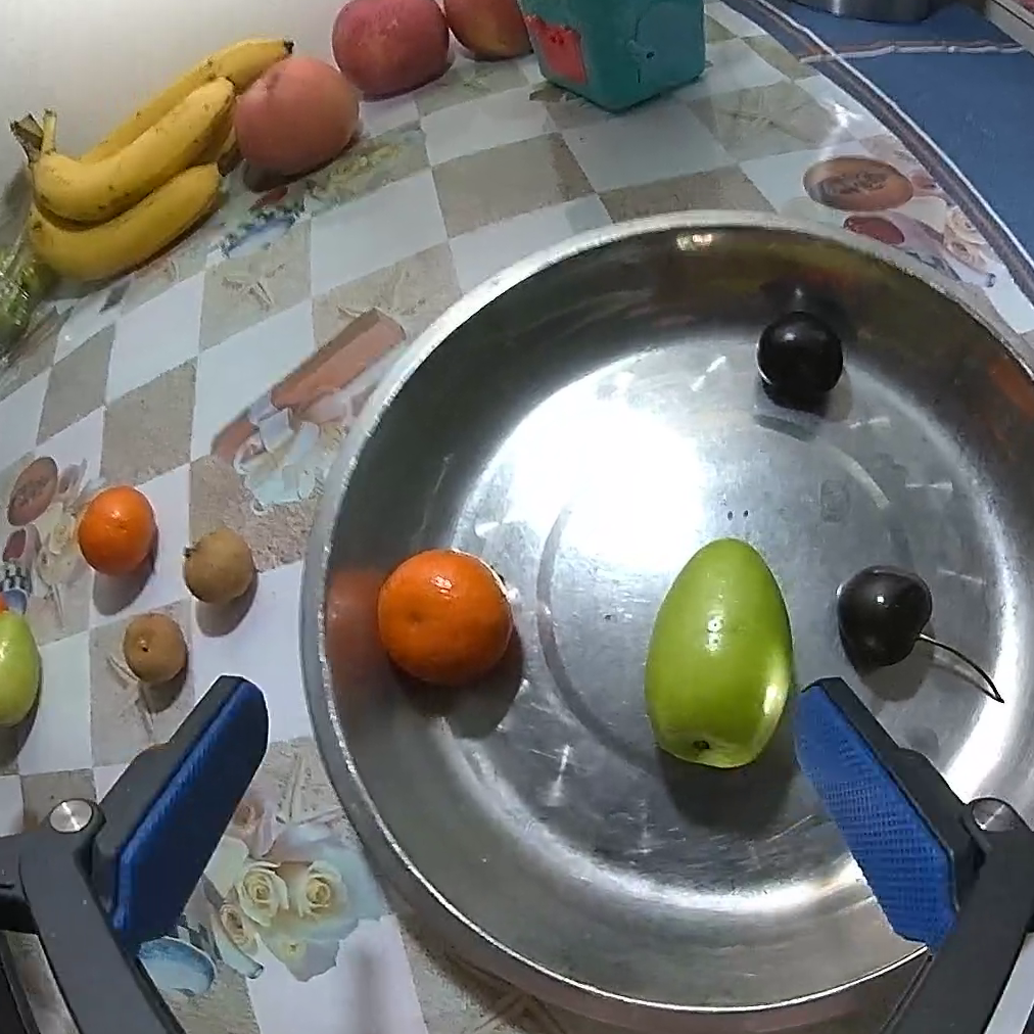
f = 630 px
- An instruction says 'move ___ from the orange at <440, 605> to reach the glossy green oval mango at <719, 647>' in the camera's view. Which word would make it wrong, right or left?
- left
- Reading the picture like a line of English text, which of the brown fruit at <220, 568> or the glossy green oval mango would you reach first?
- the brown fruit
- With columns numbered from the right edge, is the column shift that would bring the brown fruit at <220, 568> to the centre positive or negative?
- negative
